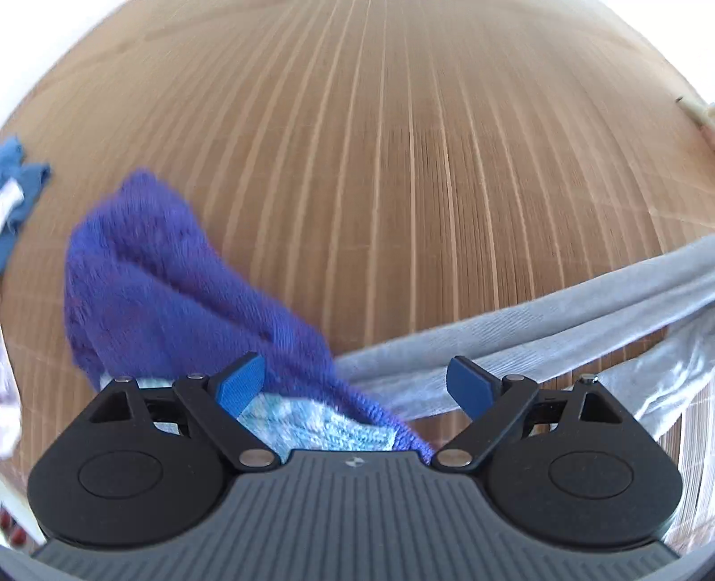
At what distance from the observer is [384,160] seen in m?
0.261

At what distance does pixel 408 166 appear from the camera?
25.6 centimetres

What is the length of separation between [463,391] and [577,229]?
0.615 feet

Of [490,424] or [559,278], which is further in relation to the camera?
[559,278]

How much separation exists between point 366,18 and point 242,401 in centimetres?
53.8

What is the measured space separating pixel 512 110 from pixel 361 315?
266 millimetres

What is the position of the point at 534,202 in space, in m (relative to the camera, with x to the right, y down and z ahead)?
(0.143, -0.075, 0.232)

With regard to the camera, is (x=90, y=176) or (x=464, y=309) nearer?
(x=464, y=309)

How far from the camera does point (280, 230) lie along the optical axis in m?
0.243

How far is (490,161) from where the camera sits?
0.827 feet

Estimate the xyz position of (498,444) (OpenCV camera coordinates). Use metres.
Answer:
(0.035, 0.036, 0.070)

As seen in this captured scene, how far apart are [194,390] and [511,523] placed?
0.296 feet

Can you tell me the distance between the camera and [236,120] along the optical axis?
11.92 inches

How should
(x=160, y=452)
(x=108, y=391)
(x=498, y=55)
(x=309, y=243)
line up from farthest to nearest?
(x=498, y=55)
(x=309, y=243)
(x=108, y=391)
(x=160, y=452)

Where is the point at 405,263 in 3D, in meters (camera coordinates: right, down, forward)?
(0.034, -0.021, 0.223)

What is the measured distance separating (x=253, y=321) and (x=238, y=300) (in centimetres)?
1.6

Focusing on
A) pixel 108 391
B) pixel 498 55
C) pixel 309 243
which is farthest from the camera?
pixel 498 55

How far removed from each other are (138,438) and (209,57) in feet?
1.786

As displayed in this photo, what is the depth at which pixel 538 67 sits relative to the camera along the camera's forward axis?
1.031 ft

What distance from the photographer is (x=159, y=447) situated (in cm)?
6.1

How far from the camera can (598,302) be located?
7.09 inches

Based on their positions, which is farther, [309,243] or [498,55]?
[498,55]

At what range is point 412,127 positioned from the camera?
0.273 metres
